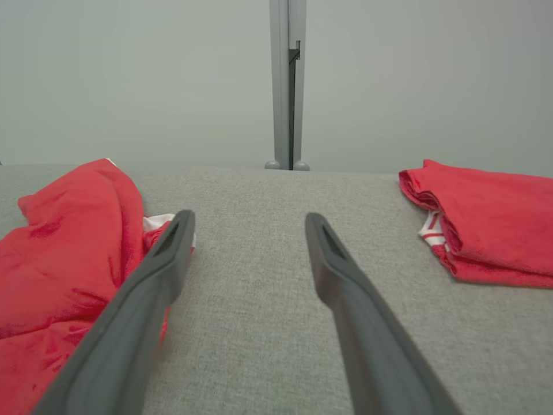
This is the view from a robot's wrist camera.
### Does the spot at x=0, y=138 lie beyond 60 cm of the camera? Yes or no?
Yes

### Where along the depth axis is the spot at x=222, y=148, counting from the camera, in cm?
69.8 cm

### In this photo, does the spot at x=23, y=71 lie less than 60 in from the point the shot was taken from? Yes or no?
Yes

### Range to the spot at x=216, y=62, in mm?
585 mm

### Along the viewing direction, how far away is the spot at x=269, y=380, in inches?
6.3 in

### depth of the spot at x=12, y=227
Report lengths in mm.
277 mm

